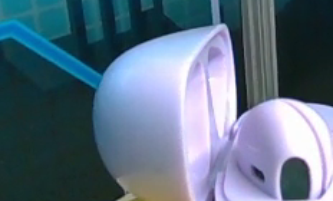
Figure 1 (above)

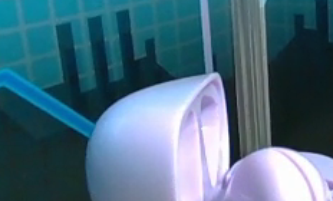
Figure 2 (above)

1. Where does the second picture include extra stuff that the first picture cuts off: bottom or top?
Top.
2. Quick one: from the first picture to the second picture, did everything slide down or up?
Down.
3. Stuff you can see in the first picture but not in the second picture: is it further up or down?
Down.
